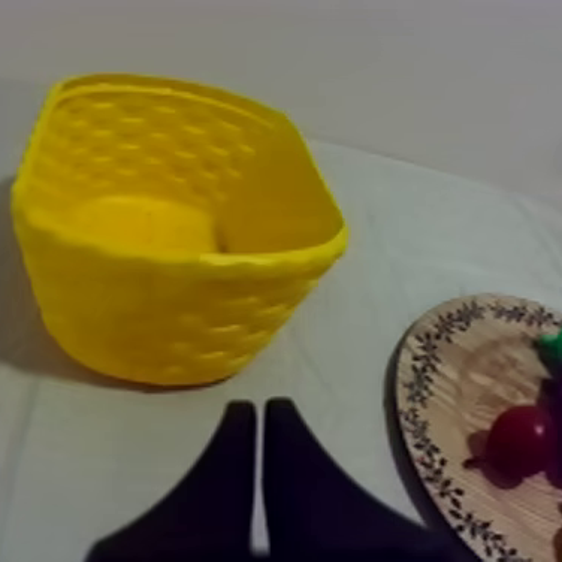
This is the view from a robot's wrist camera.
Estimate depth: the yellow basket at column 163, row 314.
11.6 in.
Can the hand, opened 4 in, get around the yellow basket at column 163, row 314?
No.
